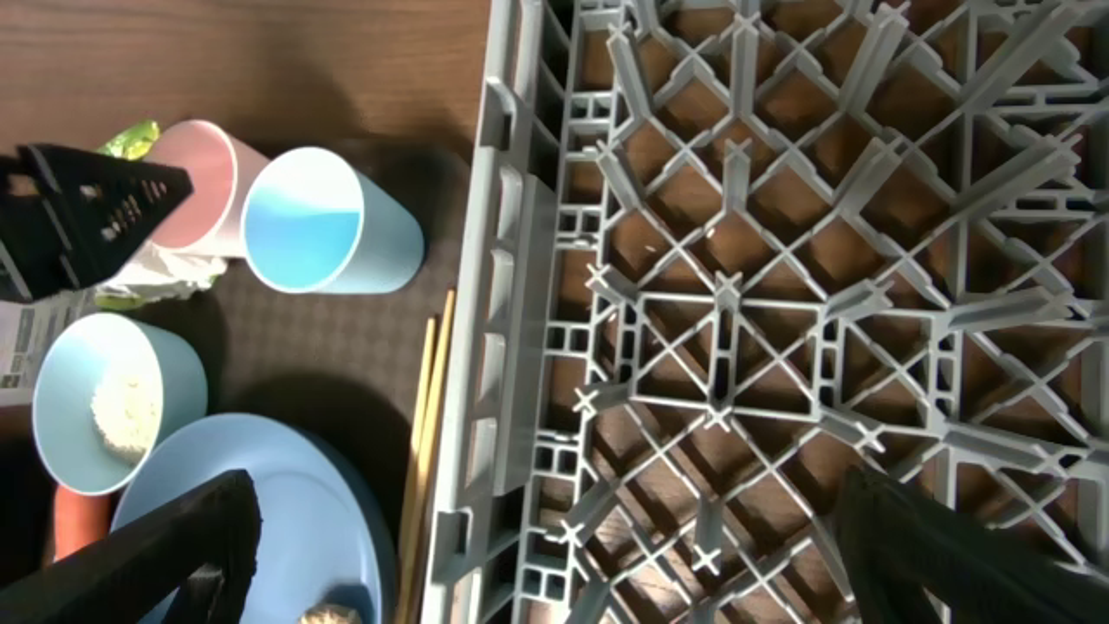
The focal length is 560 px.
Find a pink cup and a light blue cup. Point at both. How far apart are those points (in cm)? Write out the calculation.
Pink cup: pixel (198, 148), depth ≈ 32.1 cm
Light blue cup: pixel (333, 240), depth ≈ 34.4 cm
Difference in the image plane ≈ 8.6 cm
Depth difference = 34.4 - 32.1 = 2.3 cm
Total distance = √(difference in the image plane² + depth difference²) = √(8.6² + 2.3²) = 8.9 cm
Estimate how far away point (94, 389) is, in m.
0.407
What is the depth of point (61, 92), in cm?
48.4
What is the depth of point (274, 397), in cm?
38.2
